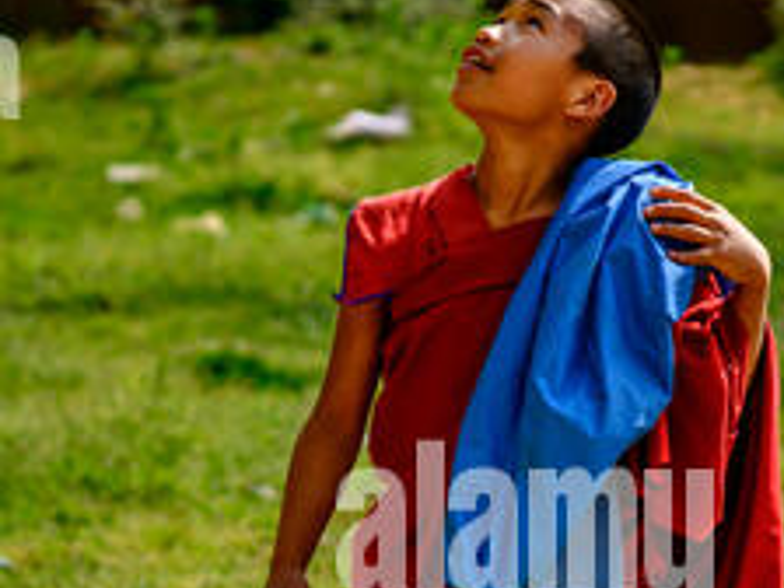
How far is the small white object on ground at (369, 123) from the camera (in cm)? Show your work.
Endpoints: (328, 128), (412, 125)
Actual size ≈ 36.6 cm
Size in the image = √((412 - 328)² + (128 - 125)²) = 84 px
Focal length ≈ 5410 px
Depth = focal length × actual size / size in the image = 5410 × 36.6 / 84 = 2357.2 cm
